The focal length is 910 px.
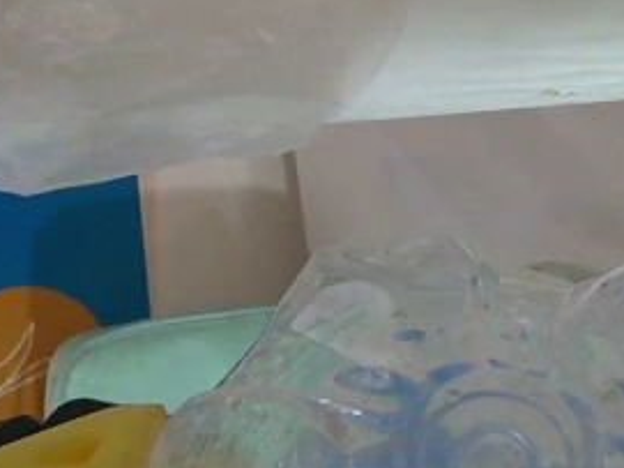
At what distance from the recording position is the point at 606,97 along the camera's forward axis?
0.32m

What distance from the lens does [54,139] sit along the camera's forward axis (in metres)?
0.22

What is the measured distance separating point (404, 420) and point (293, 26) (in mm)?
136

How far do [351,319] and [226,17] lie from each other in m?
0.12

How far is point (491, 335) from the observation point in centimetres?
8.6

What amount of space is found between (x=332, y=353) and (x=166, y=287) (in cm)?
78.6

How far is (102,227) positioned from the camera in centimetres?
85.2

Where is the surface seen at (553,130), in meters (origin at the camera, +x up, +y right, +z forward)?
(0.057, 0.135, 0.491)

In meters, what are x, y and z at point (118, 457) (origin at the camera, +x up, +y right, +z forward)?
(-0.019, -0.017, 0.086)

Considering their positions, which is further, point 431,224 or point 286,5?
point 431,224

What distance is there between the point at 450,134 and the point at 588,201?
148mm

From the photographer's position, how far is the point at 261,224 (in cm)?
90.8

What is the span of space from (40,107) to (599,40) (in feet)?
0.52

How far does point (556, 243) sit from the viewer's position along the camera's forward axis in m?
0.50

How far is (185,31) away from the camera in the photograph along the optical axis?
19.2 centimetres

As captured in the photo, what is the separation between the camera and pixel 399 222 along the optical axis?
0.67 metres

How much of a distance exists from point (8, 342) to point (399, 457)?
2.535ft

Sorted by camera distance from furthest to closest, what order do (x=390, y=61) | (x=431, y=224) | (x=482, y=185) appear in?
(x=431, y=224) → (x=482, y=185) → (x=390, y=61)

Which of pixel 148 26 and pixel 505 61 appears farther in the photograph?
pixel 505 61

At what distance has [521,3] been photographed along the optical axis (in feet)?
0.76

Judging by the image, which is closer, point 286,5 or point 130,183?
point 286,5

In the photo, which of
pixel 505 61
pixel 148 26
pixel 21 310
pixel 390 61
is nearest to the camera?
pixel 148 26

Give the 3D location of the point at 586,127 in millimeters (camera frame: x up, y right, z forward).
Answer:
(56, 145, 465)
